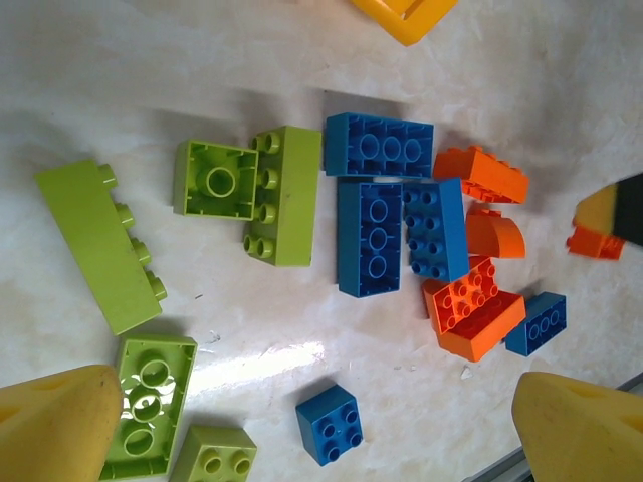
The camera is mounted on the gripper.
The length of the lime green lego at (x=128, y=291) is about 63 mm.
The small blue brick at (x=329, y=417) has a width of 38 mm.
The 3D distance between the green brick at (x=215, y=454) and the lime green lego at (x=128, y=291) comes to 94 mm.
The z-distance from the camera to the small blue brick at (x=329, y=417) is 225 mm.
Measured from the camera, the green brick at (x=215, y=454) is 187 mm away.
